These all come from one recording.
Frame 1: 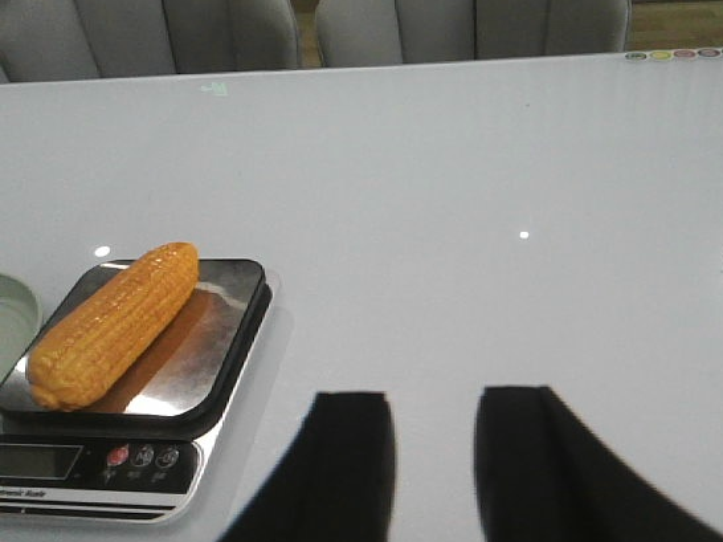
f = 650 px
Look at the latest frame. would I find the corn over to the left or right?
left

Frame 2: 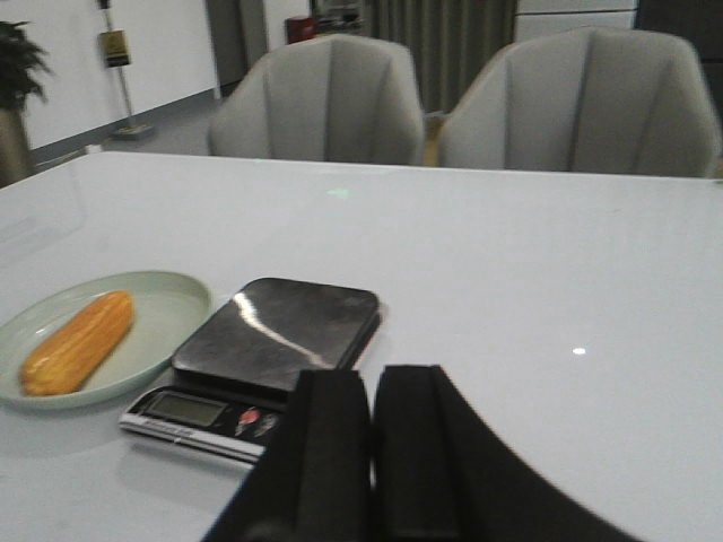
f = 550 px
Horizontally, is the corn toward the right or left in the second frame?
left

